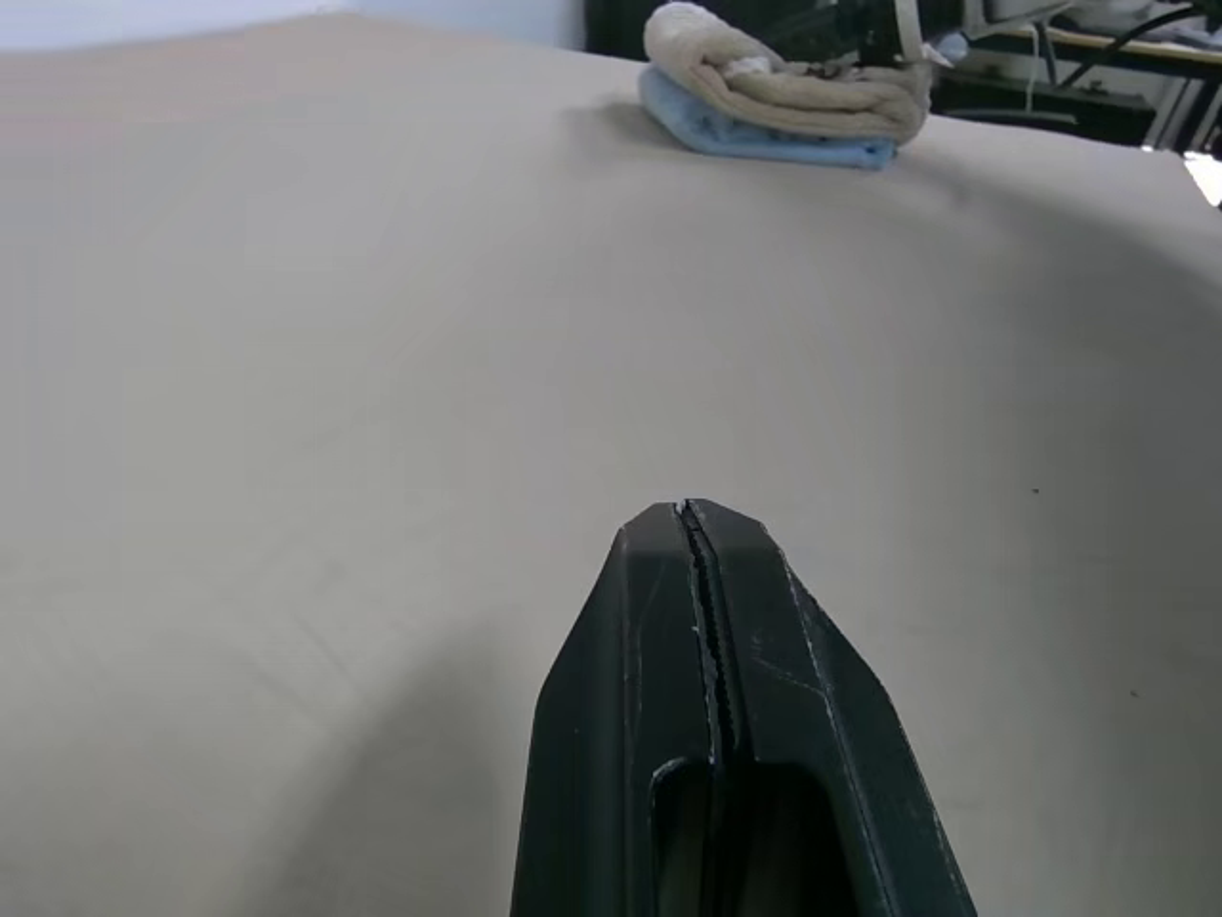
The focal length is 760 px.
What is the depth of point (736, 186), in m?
0.42
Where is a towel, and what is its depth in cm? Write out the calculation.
Pixel: (697, 125)
Endpoints: (641, 98), (871, 169)
Size in pixels = √((871 − 641)² + (169 − 98)²) = 241 px
Physical size ≈ 15.3 cm
Depth = focal length × physical size / size in pixels = 760 × 15.3 / 241 = 48.2 cm
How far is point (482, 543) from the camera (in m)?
0.17
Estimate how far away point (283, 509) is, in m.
0.17
